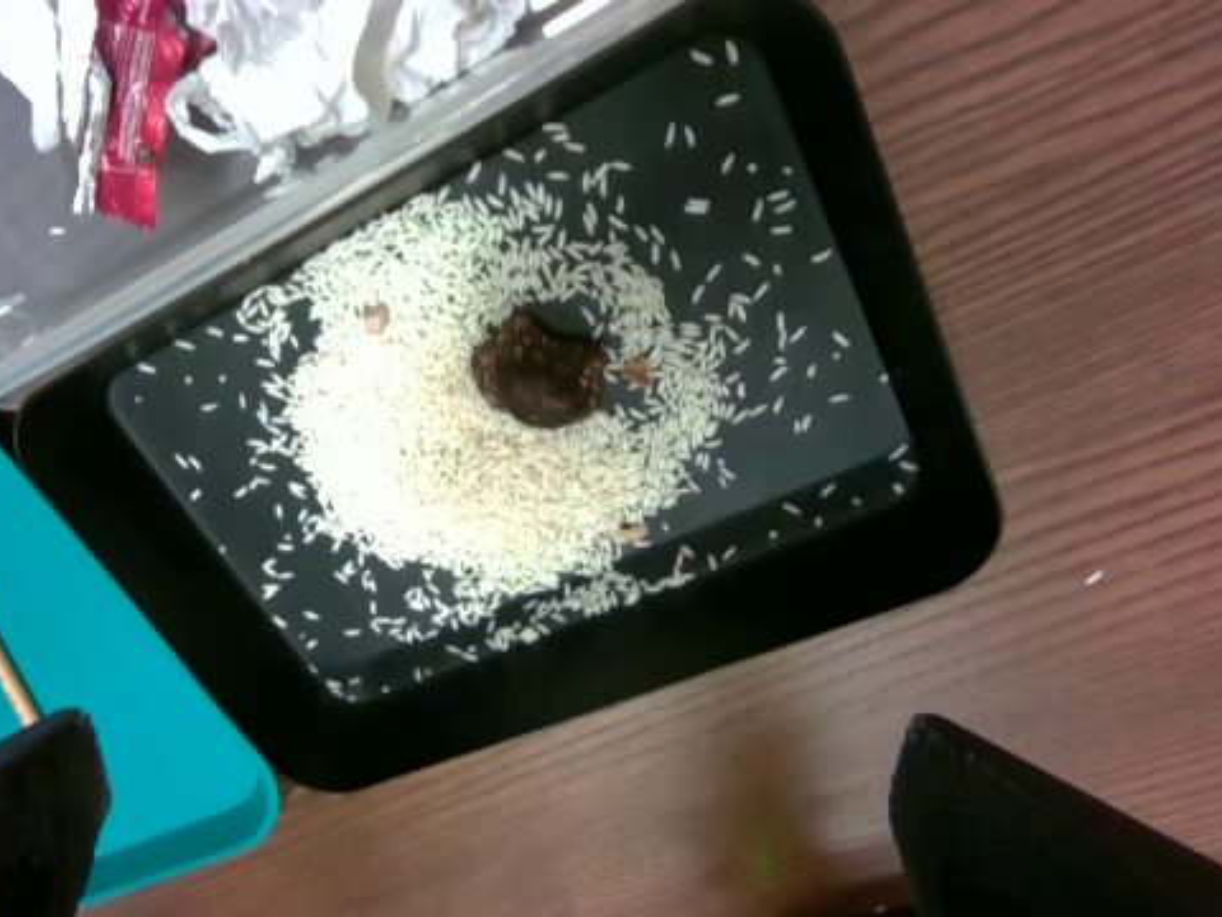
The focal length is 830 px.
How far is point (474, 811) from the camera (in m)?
0.38
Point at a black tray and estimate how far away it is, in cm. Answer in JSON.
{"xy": [793, 589], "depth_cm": 28.9}
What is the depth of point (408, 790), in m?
0.38
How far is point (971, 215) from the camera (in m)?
0.24
